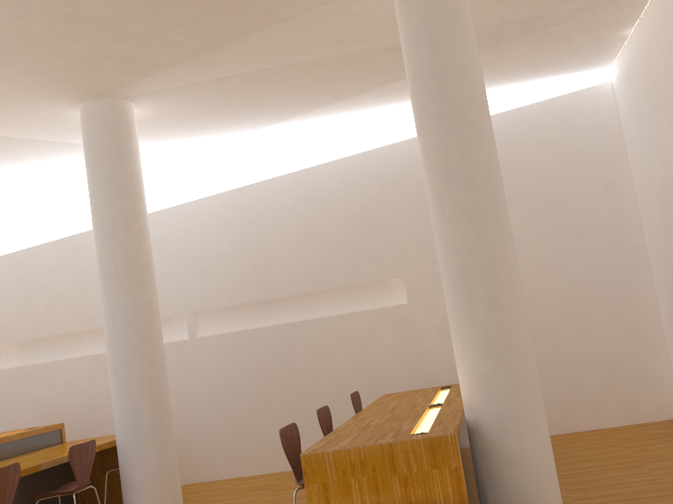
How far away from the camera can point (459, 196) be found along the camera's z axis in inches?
165

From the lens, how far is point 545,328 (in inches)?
282

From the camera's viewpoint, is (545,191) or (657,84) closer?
(657,84)

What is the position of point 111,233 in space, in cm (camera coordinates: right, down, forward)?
(-171, -14, 597)

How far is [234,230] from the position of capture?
7786mm

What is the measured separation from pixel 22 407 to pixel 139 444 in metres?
2.86

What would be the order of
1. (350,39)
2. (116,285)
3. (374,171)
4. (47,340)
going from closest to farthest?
(350,39) → (116,285) → (374,171) → (47,340)

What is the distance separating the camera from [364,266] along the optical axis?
24.7 ft

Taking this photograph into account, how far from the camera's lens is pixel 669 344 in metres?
6.84

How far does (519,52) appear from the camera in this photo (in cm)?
628

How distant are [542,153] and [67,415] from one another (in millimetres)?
5332

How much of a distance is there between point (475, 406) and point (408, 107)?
4009 mm

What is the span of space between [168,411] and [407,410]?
1.94 m

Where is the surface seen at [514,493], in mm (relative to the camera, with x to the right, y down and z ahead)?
(908, 1233, 3993)

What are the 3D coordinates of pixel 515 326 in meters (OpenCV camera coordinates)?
(0.94, 0.39, 4.11)

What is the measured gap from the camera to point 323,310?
25.5ft

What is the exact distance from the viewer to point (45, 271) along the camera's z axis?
813cm

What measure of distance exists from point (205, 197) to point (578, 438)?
4171 millimetres

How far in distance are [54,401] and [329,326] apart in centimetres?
292

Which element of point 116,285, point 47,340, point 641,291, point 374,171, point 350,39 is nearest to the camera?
point 350,39

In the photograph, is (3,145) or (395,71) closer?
(395,71)

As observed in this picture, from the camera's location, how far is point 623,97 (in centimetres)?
691

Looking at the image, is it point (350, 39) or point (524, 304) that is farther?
point (350, 39)
